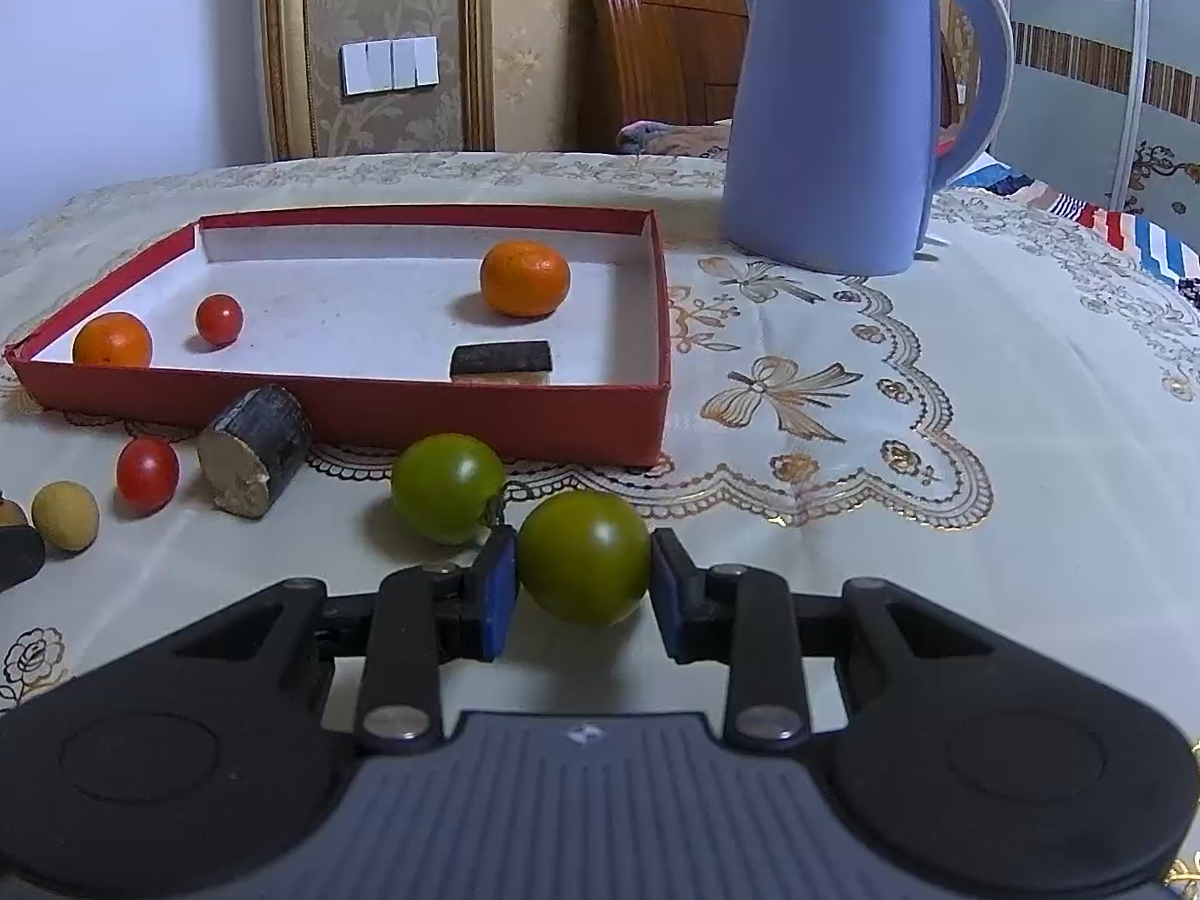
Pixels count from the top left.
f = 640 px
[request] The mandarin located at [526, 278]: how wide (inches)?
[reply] 1.7 in
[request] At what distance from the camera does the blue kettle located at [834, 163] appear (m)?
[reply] 0.361 m
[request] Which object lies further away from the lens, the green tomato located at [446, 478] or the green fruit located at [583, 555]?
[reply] the green tomato
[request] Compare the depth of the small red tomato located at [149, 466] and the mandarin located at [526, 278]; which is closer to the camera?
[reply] the small red tomato
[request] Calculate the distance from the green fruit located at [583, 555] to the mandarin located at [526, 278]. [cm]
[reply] 19.0 cm
